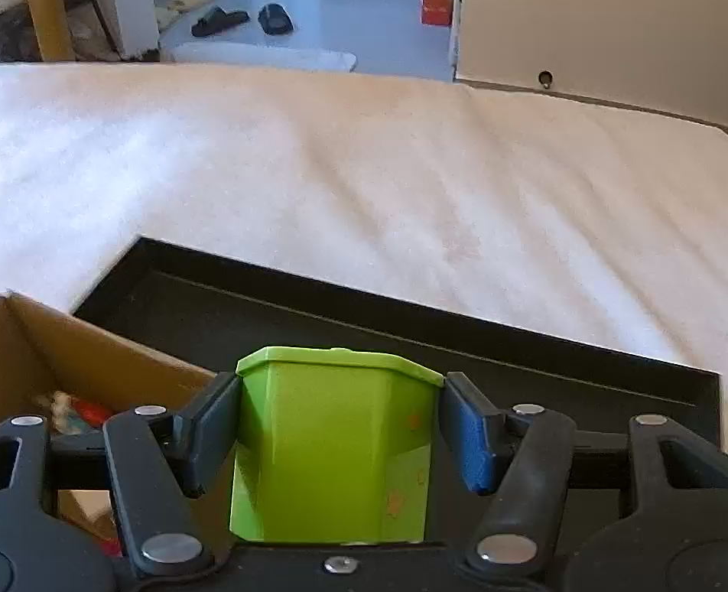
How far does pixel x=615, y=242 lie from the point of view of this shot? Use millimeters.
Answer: Close to 442 millimeters.
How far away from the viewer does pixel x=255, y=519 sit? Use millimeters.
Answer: Depth: 111 millimeters.
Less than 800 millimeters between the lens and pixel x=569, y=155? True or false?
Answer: true
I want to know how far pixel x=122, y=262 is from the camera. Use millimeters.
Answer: Roughly 376 millimeters.
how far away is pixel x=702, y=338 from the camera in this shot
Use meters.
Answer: Estimated at 0.37 meters.
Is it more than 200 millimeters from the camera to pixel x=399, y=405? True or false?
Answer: false
